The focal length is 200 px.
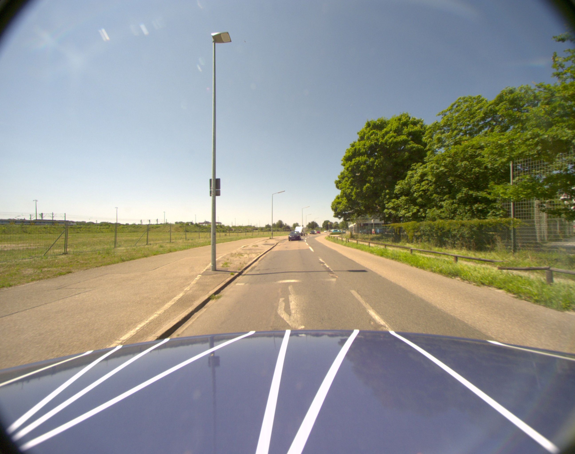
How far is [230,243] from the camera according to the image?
899 inches

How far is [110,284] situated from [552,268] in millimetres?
14116

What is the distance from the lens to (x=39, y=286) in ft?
18.9

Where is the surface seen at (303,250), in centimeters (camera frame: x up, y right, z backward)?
(-163, 110, -1520)

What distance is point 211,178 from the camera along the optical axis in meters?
7.31

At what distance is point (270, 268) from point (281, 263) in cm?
122

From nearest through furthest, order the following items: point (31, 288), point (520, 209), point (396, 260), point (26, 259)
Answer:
point (31, 288) → point (396, 260) → point (26, 259) → point (520, 209)

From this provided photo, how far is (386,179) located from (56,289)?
2399 cm

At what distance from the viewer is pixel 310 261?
396 inches

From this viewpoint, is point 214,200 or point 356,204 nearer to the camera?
point 214,200

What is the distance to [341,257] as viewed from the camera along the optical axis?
11178 mm

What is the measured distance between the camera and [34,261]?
370 inches

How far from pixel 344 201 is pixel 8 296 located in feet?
91.2

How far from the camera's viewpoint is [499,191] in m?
8.94

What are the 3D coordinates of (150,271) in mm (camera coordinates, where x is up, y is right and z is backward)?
(-1616, -5319, -7779)

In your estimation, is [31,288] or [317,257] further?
[317,257]

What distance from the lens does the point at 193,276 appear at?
702 centimetres

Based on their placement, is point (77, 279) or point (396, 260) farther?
point (396, 260)

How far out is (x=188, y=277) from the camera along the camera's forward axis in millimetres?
6937

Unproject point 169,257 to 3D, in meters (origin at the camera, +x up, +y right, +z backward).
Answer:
(-1.58, -6.63, -11.22)

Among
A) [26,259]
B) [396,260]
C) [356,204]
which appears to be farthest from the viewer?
[356,204]

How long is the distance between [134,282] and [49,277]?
299 centimetres

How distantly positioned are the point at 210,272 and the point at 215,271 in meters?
0.32
